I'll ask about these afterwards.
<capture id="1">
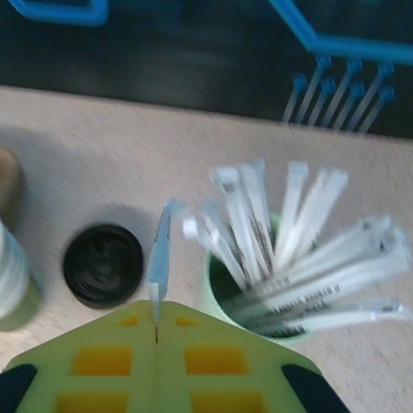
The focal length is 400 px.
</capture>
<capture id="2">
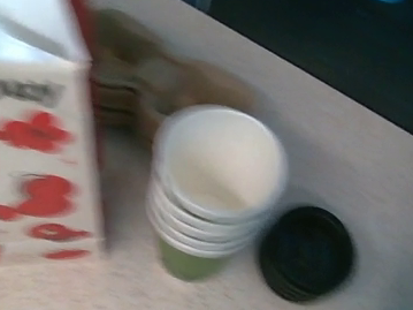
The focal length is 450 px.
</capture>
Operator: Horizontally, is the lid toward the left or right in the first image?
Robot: left
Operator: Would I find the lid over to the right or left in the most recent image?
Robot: right
